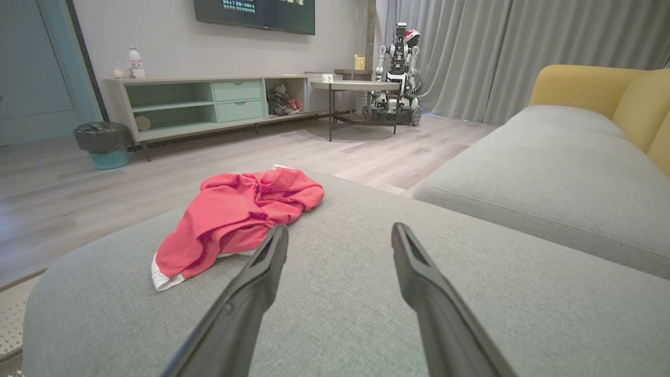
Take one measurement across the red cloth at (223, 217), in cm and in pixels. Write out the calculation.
Real size ≈ 22.3 cm
Opposite edges: (160, 245), (309, 179)
Apparent size = √((309 - 160)² + (245 - 179)²) = 163 px
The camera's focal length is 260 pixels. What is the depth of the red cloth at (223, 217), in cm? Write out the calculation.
Depth = focal length · real size / apparent size = 260 · 22.3 / 163 = 35.6 cm
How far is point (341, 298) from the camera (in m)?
0.236
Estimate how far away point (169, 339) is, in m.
0.210
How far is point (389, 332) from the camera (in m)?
0.204
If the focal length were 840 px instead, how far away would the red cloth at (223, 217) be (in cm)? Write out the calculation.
Depth = focal length · real size / apparent size = 840 · 22.3 / 163 = 114.9 cm
